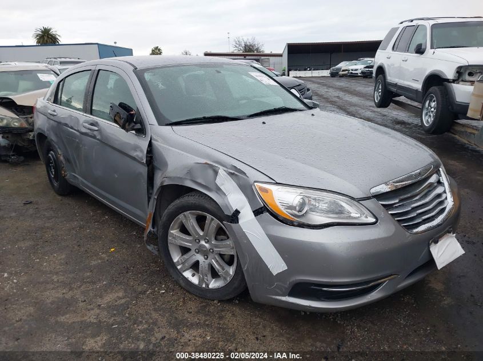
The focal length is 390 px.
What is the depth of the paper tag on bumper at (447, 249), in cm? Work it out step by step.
Edge pixels: (433, 258), (458, 242)
Physical size: about 18.6 cm
Size in pixels = sqrt((458 - 433)^2 + (258 - 242)^2) = 30 px
Distance from the camera = focal length * physical size / size in pixels = 390 * 18.6 / 30 = 241.8 cm
